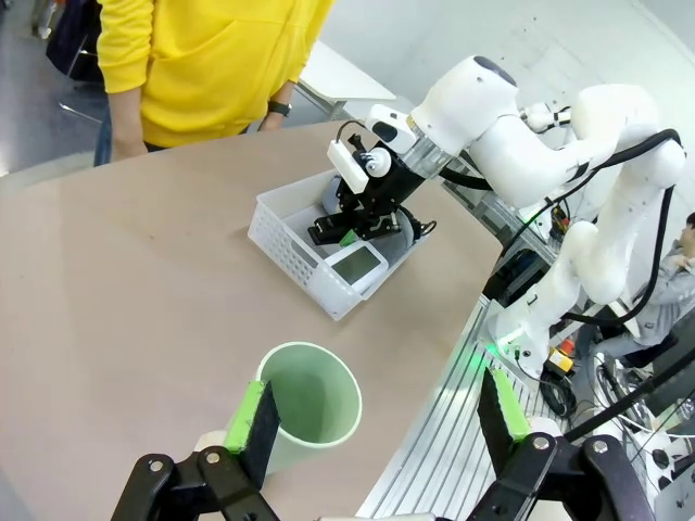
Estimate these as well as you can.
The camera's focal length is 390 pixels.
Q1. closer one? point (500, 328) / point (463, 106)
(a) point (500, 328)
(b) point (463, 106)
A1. (b) point (463, 106)

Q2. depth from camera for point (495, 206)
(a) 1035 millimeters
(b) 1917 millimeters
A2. (b) 1917 millimeters

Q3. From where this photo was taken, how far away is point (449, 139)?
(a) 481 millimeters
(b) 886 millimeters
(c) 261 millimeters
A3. (a) 481 millimeters

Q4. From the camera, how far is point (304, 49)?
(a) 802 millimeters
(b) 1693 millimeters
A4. (a) 802 millimeters

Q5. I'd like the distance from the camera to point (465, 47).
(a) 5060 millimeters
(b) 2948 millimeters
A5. (b) 2948 millimeters

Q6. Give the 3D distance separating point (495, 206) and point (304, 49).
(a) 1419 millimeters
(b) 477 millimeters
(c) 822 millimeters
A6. (a) 1419 millimeters

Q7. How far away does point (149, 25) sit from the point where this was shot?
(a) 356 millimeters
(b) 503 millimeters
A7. (b) 503 millimeters

